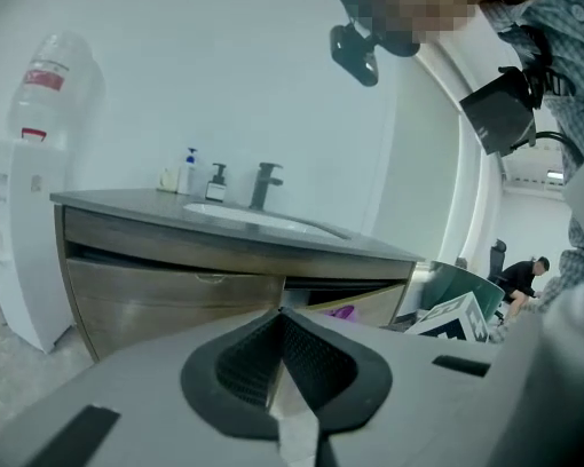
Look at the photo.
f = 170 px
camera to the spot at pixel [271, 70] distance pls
about 57.3 cm

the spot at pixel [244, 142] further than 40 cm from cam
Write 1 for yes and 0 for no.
1

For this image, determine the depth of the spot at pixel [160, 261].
about 20.9 cm

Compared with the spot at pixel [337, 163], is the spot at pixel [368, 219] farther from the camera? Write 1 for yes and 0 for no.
1

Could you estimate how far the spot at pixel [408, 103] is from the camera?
about 103.3 cm

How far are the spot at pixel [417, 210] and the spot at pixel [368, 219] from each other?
about 68.0 cm

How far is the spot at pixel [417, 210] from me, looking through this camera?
about 127.7 cm

